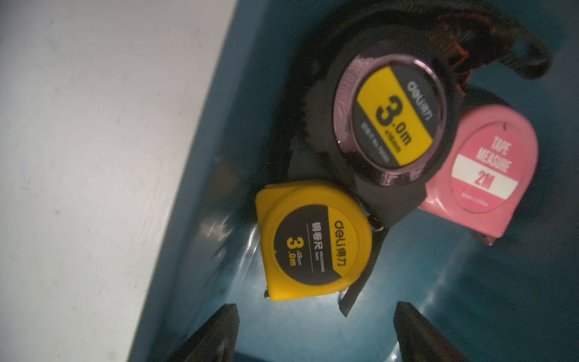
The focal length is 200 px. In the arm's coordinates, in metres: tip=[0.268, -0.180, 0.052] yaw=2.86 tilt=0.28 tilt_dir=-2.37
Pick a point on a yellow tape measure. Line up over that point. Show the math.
Yellow tape measure: pixel (313, 241)
Going straight down, the gripper lands at: (294, 259)
Offset right in the image ≈ 0.003 m
Offset up in the image ≈ 0.034 m
Image right, in the arm's axes = (cos(yaw), sin(yaw)) = (cos(2.86), sin(2.86)) = (-0.961, 0.278)
Image up, in the arm's axes = (-sin(yaw), cos(yaw)) = (-0.278, -0.961)
Move = offset right × image right + offset up × image up = 0.003 × (-0.961, 0.278) + 0.034 × (-0.278, -0.961) = (-0.012, -0.032) m
New position = tip + move = (0.268, -0.180) + (-0.012, -0.032) = (0.256, -0.212) m
Length of the move = √((-0.012)² + (-0.032)²) = 0.034 m
Lined up before moving (within 0.02 m)? 0.034 ≥ 0.02, so no
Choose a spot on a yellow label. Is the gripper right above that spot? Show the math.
Yellow label: pixel (391, 119)
Going straight down, the gripper lands at: (294, 259)
Offset right in the image ≈ 0.031 m
Offset up in the image ≈ 0.078 m
Image right, in the arm's axes = (cos(yaw), sin(yaw)) = (cos(2.86), sin(2.86)) = (-0.961, 0.278)
Image up, in the arm's axes = (-sin(yaw), cos(yaw)) = (-0.278, -0.961)
Move = offset right × image right + offset up × image up = 0.031 × (-0.961, 0.278) + 0.078 × (-0.278, -0.961) = (-0.051, -0.066) m
New position = tip + move = (0.268, -0.180) + (-0.051, -0.066) = (0.217, -0.246) m
Length of the move = √((-0.051)² + (-0.066)²) = 0.083 m
Lined up (within 0.02 m)? 0.083 ≥ 0.02, so no
